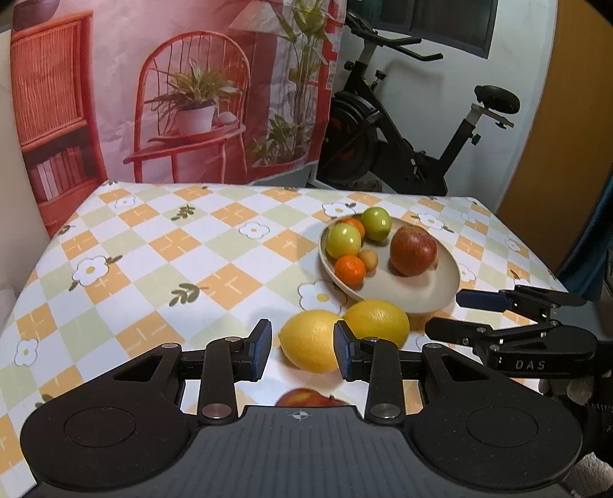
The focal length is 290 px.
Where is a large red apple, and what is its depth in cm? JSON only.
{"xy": [413, 249], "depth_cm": 32.7}
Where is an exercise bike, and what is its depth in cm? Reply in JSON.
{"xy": [352, 149], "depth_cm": 135.7}
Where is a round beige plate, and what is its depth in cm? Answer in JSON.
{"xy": [422, 294], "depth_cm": 33.9}
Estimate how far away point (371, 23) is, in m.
1.250
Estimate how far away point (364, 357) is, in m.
0.105
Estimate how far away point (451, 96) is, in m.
1.130
